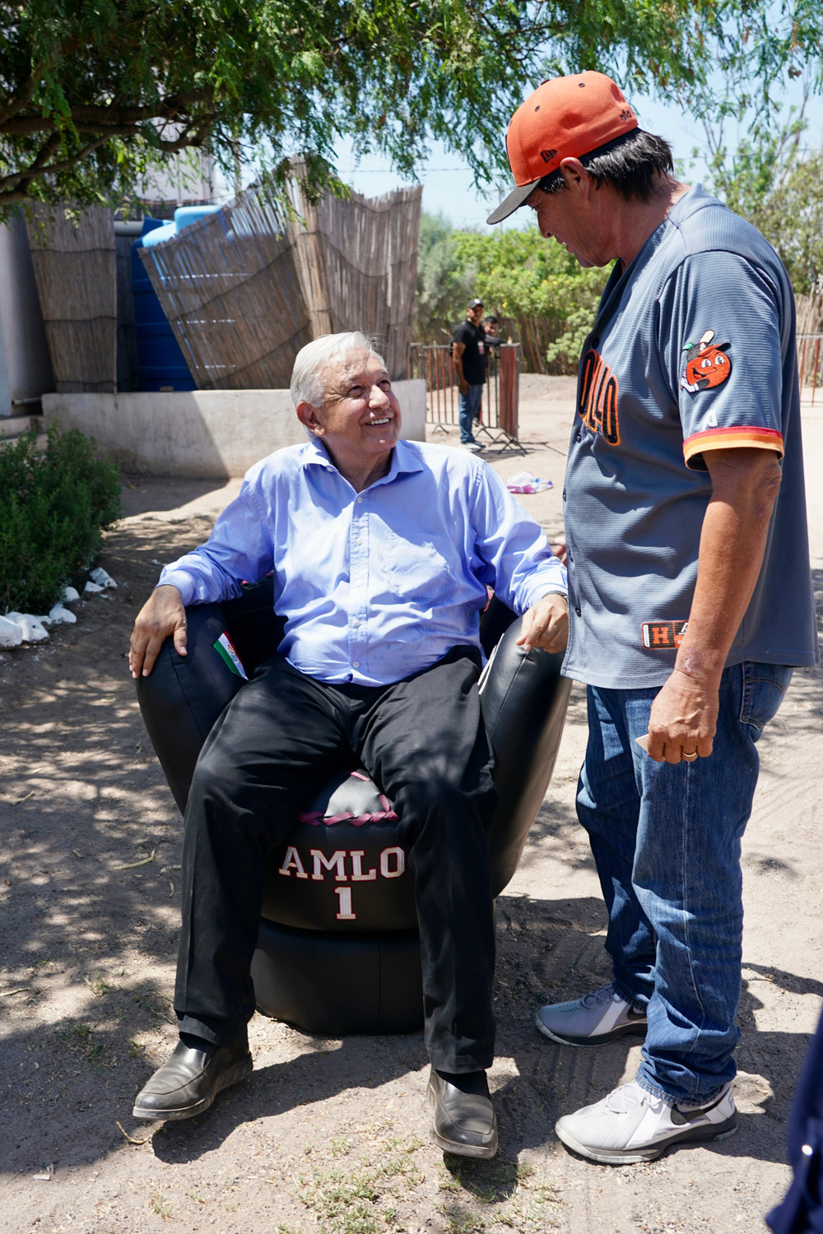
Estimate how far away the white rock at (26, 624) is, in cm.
546.1
